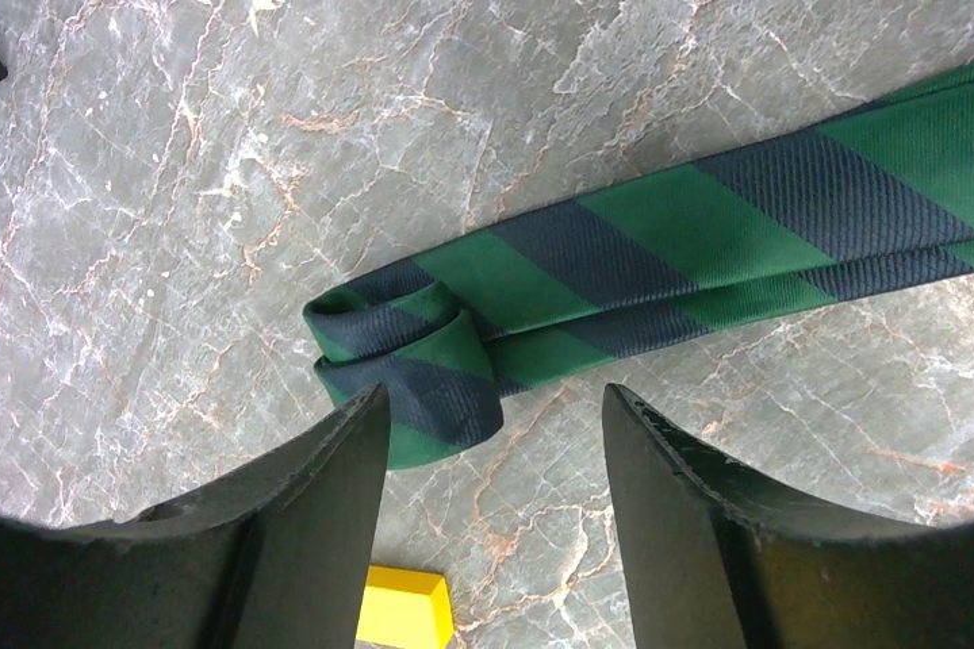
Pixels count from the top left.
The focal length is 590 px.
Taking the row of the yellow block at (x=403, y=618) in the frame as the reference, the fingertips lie above it.
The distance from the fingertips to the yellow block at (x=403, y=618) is 0.116 m.
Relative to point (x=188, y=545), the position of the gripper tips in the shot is higher.
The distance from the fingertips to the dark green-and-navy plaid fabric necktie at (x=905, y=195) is 0.104 m.
